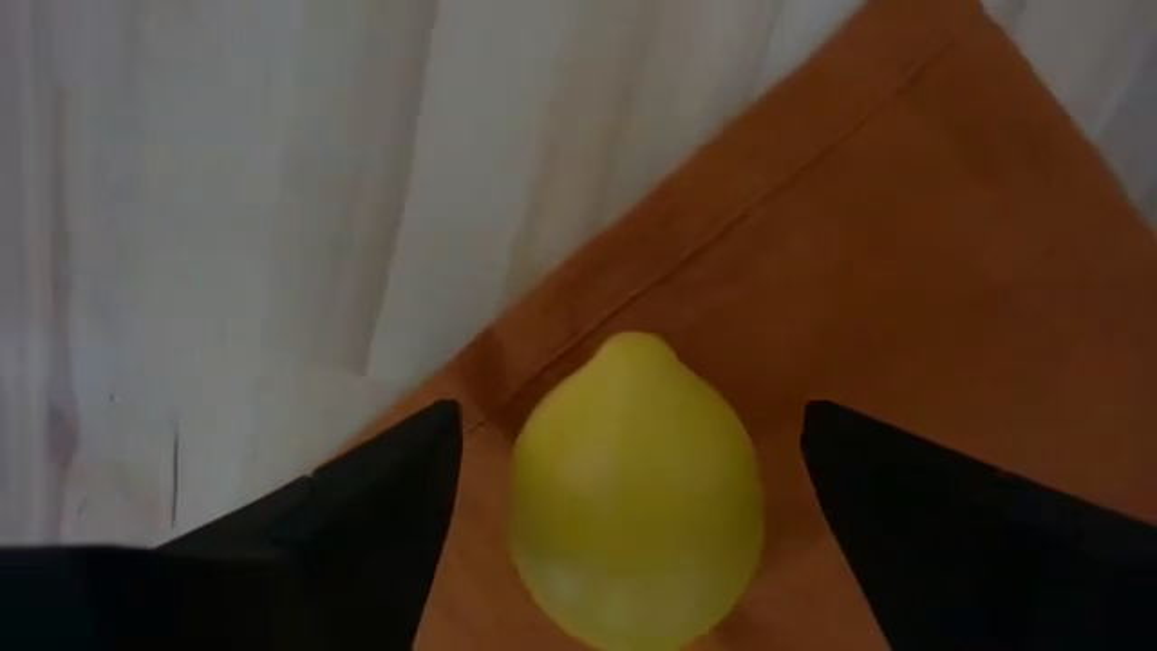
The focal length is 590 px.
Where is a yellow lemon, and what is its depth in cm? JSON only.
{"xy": [637, 518], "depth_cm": 8.3}
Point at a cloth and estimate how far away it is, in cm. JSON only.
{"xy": [886, 261], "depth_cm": 10.3}
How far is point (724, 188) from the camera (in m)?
0.102
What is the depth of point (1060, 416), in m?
0.108
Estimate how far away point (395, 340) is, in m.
0.119
